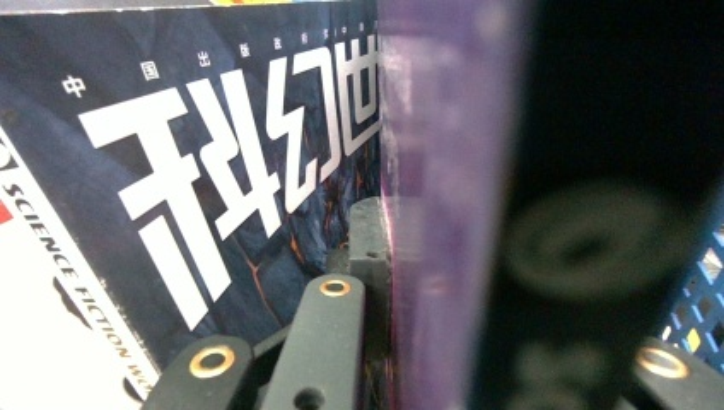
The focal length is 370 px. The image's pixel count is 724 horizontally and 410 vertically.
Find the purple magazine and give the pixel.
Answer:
(436, 212)

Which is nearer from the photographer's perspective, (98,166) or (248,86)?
(98,166)

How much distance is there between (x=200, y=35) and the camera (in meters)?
0.071

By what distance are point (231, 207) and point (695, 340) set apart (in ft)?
0.754

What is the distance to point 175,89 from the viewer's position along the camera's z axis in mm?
67

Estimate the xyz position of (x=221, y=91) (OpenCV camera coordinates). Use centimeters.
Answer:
(-2.9, -2.4, 7.8)

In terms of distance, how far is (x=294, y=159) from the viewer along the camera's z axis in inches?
4.18

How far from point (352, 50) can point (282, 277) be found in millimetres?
84

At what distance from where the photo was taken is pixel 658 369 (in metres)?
0.061

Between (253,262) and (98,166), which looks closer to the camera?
(98,166)

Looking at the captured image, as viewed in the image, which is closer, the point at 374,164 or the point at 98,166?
the point at 98,166

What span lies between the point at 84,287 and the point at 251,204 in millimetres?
40

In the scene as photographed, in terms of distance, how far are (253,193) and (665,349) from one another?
3.47 inches

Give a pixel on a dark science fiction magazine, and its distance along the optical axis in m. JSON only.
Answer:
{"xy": [212, 171], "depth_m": 0.076}

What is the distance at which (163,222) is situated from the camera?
0.213ft

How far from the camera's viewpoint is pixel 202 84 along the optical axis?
0.238ft

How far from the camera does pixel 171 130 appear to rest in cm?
6.6

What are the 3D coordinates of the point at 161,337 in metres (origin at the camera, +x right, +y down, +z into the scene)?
(-0.034, 0.022, 0.062)

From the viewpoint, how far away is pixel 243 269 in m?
0.086
